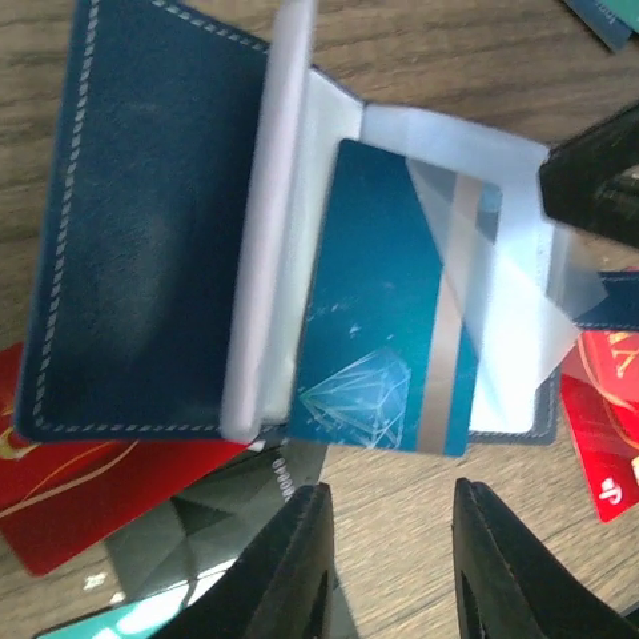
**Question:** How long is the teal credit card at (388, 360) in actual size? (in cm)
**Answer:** approximately 7.6 centimeters

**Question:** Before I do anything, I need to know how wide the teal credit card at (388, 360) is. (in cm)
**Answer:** approximately 4.4 centimeters

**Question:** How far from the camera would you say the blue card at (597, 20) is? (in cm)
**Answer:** approximately 19.9 centimeters

